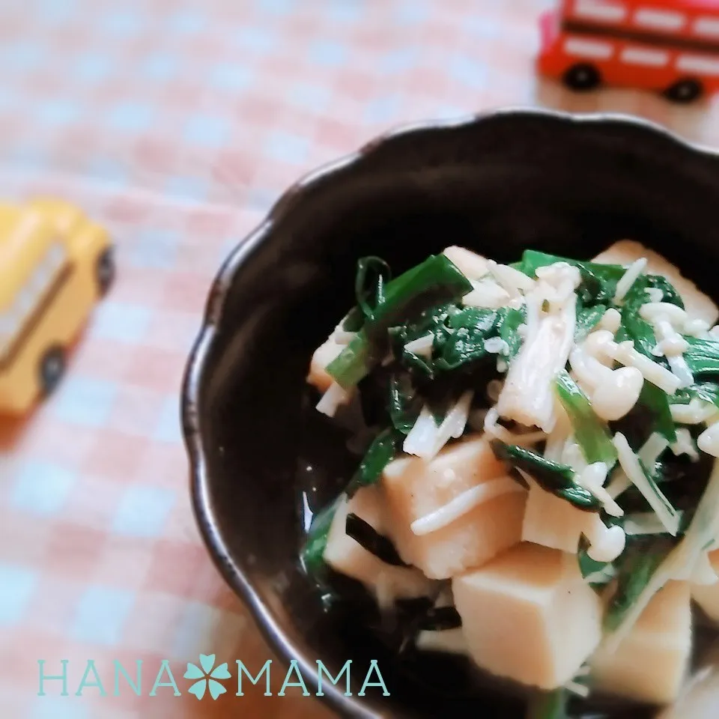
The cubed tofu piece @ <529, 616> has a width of 2.1 centimetres.
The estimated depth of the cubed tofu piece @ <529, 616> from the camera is 16.8 centimetres.
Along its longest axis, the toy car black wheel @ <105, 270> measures 1.0 centimetres.
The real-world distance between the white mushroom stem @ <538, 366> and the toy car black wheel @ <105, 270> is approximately 10.9 centimetres.
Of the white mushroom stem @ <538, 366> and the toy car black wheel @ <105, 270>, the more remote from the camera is the toy car black wheel.
